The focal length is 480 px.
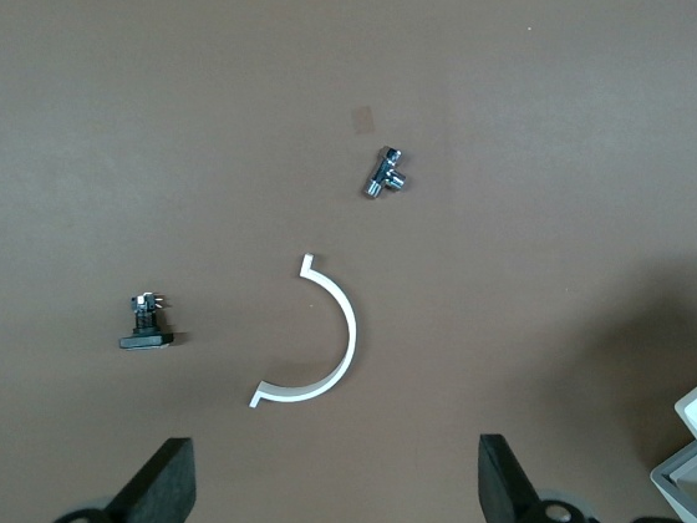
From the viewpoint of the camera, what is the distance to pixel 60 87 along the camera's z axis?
1.816 feet

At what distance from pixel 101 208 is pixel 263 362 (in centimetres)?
26.0

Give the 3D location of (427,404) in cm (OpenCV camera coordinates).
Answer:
(9.7, 17.5, 58.6)

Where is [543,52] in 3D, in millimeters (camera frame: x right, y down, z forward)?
(219, -234, 530)

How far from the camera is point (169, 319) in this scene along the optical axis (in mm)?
583

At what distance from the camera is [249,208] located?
1.848 ft

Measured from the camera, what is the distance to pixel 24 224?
57.4 centimetres

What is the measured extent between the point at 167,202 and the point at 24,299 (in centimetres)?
21.0

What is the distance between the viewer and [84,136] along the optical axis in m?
0.559

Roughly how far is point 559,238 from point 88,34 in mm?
581

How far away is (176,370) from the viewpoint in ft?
1.937

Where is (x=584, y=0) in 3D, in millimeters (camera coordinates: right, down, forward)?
(262, -290, 522)

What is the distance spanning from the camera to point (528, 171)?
0.547 meters

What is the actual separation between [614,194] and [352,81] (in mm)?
329

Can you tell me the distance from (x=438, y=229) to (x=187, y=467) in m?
0.452

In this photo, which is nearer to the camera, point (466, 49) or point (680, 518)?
point (466, 49)

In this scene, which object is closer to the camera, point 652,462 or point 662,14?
point 662,14

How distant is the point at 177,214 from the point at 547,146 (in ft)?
1.422

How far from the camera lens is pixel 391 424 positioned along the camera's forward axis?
59.0cm

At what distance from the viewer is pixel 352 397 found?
1.928ft
